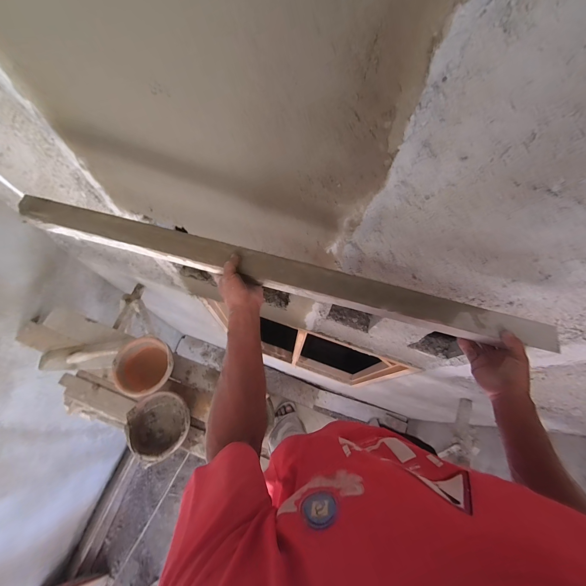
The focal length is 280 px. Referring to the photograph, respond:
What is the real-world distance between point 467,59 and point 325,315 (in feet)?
2.877

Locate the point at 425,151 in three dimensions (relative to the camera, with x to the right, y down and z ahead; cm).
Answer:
(17.5, -18.7, 36.5)

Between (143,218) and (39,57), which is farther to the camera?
(143,218)

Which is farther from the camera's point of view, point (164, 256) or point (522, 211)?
point (164, 256)

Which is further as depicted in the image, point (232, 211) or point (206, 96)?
point (232, 211)

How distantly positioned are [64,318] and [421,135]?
191.1 cm

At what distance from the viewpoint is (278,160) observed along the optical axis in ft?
1.480

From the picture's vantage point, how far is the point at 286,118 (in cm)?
37.7

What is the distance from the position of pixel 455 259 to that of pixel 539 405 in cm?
116.1

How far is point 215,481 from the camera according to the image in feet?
0.987

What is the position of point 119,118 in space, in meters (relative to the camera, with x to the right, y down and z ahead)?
(-0.306, -0.307, 0.488)

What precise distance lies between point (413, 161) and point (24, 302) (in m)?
1.962

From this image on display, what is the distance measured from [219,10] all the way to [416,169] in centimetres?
29.8

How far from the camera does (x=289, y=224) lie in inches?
23.49

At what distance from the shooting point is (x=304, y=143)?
1.315ft

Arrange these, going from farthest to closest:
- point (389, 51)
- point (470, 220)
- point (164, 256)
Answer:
point (164, 256) → point (470, 220) → point (389, 51)

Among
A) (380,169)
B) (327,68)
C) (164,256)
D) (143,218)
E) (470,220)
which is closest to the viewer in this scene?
(327,68)

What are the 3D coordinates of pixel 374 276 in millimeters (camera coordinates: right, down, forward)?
(205, -42, 698)

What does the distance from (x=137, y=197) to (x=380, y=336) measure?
3.077 feet

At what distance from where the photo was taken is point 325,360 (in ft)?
8.179

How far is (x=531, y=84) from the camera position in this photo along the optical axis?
0.896 ft

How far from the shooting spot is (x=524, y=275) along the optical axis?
1.683 ft

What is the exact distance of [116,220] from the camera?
1.835ft
